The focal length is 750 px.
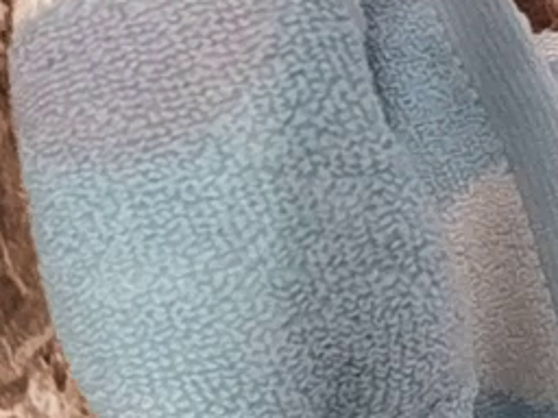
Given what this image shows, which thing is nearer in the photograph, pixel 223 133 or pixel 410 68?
pixel 223 133

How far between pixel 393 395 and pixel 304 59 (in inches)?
1.61

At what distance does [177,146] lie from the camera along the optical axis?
82 millimetres

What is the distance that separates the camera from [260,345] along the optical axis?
0.08 meters

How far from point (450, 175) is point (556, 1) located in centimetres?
7.4

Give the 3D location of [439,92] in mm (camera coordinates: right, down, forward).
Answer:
(28, -20, 129)

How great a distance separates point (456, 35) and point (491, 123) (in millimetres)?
17

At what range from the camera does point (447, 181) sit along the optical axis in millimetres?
127

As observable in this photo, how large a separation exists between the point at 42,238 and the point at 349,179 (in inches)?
1.47

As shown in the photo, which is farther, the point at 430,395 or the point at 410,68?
the point at 410,68

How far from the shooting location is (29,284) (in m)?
0.12

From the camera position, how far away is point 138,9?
83mm

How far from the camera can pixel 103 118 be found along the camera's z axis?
0.08m

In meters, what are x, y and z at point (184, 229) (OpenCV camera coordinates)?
(-0.010, 0.002, 0.081)

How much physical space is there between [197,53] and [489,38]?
0.222 ft

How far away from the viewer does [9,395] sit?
4.72 inches

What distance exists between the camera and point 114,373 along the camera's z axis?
8.1 centimetres

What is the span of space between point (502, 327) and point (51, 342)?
0.08 metres

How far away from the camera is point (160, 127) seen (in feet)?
0.27

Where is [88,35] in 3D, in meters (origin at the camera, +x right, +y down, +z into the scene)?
(-0.022, -0.020, 0.084)
